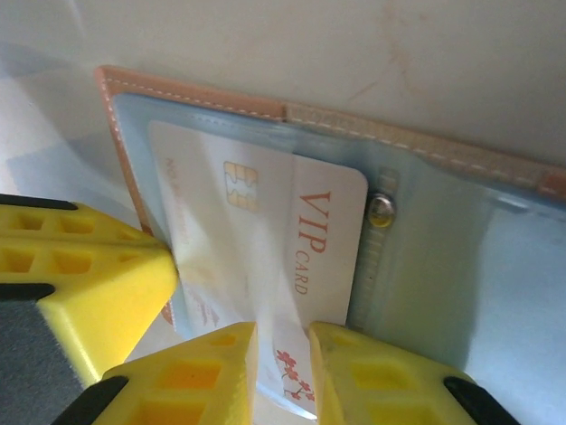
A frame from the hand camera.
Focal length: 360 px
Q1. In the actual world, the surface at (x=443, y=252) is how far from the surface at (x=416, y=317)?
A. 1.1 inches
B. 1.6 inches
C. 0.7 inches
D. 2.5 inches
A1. C. 0.7 inches

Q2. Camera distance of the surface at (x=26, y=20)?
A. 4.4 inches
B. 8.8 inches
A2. A. 4.4 inches

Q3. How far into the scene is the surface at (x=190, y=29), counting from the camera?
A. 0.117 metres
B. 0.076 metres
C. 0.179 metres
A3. B. 0.076 metres

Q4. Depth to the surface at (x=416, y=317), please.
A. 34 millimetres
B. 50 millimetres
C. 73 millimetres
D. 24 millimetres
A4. C. 73 millimetres

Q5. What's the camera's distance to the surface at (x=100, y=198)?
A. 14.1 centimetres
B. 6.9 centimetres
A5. A. 14.1 centimetres

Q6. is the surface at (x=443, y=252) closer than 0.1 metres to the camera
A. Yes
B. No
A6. A. Yes

